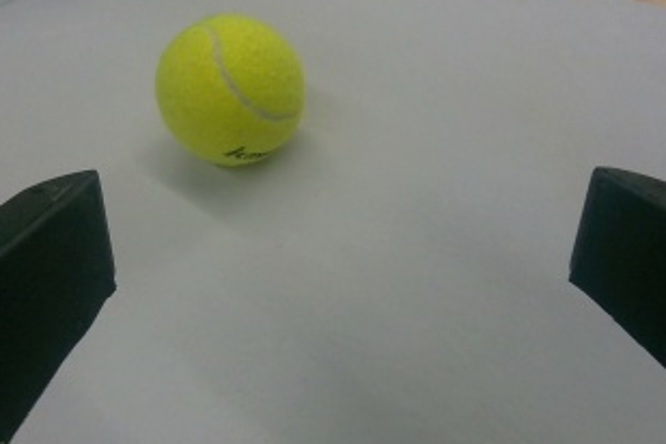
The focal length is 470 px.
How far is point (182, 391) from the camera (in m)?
0.158
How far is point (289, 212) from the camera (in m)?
0.207
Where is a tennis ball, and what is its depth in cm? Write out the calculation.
Location: (229, 82)
Edge pixels: (177, 35), (284, 142)
Apparent size = √((284 - 177)² + (142 - 35)²) = 151 px
True size ≈ 6.3 cm
Depth = focal length · true size / apparent size = 470 · 6.3 / 151 = 19.6 cm
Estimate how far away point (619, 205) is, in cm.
7.8
